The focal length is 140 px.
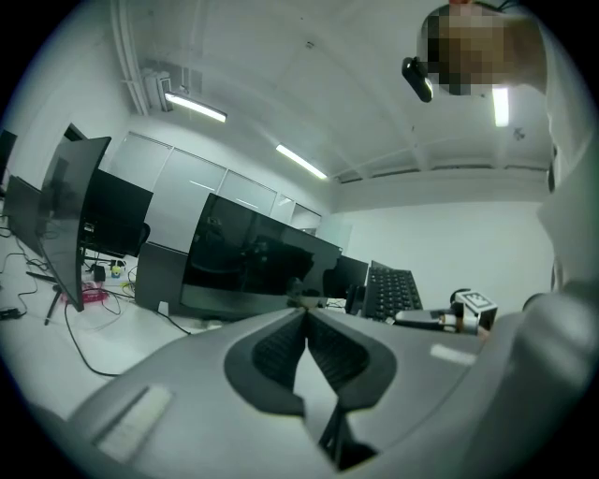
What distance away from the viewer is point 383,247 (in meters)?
2.656

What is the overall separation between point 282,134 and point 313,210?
6.954 feet

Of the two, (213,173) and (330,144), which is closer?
(213,173)

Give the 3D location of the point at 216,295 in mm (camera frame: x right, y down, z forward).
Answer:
(-272, 180, 393)

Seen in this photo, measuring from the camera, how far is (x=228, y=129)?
2607 millimetres

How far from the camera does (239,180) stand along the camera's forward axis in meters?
2.801

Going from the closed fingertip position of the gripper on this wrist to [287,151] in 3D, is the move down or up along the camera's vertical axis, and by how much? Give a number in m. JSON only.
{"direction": "up", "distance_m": 1.746}

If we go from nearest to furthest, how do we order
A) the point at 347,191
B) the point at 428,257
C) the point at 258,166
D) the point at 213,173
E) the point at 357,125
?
the point at 428,257 → the point at 357,125 → the point at 213,173 → the point at 258,166 → the point at 347,191

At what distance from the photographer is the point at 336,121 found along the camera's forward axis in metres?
2.211

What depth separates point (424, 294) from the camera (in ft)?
5.887

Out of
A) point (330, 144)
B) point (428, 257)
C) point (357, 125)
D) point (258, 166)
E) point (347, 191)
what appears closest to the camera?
point (428, 257)

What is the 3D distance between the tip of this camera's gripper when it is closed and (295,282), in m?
0.471

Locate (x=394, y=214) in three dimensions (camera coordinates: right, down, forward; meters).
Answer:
(1.977, -0.520, 2.670)

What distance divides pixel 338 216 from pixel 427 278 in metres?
2.592

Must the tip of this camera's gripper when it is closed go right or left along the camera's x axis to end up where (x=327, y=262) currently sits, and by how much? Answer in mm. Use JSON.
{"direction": "right", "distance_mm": 113}

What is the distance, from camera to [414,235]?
2.237 m

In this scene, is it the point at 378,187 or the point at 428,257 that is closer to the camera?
the point at 428,257

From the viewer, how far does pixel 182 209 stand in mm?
2188

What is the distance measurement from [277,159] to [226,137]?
135.4 centimetres

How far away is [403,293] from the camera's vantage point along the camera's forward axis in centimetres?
29.5

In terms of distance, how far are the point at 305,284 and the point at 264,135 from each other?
12.070 feet

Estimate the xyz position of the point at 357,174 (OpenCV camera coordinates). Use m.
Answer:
(1.619, -1.866, 3.698)

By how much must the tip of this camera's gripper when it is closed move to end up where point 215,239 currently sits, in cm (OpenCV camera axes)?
(-26.9, -5.0, 27.8)

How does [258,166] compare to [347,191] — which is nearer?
[258,166]

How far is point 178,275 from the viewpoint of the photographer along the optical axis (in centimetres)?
41.0

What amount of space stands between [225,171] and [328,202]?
2.920 m

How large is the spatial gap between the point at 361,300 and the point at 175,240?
3088 millimetres
